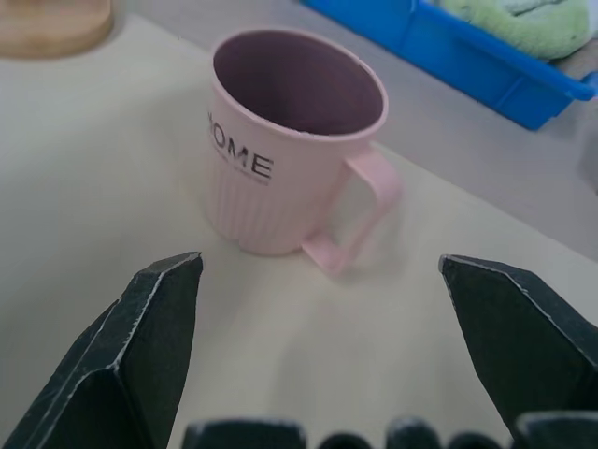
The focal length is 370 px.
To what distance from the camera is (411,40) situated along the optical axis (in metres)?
0.373

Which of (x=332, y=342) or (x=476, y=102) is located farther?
(x=476, y=102)

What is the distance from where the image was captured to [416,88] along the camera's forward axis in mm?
381

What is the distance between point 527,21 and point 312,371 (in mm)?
365

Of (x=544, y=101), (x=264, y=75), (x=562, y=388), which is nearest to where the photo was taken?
(x=562, y=388)

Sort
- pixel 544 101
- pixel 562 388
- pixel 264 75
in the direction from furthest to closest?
pixel 544 101 > pixel 264 75 > pixel 562 388

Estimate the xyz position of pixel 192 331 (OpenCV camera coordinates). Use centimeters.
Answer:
(-2.5, 2.7, 9.1)

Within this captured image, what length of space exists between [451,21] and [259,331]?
12.48 inches

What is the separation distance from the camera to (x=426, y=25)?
13.75 inches

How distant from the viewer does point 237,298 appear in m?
0.202

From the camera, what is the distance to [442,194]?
0.298 metres

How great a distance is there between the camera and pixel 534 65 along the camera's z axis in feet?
1.042

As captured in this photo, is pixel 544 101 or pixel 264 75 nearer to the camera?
pixel 264 75

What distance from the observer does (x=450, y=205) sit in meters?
0.292

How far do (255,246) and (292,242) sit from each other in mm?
21

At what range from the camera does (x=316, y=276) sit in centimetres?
22.1

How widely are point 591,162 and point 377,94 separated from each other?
35.0cm

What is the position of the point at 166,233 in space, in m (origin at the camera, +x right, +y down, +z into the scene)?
(-0.074, 0.006, 0.214)

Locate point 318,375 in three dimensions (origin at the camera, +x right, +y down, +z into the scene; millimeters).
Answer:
(12, 78, 188)

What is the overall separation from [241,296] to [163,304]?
13.2cm

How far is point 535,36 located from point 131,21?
366mm

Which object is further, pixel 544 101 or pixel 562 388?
pixel 544 101

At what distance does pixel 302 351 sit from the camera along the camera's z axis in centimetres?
19.4
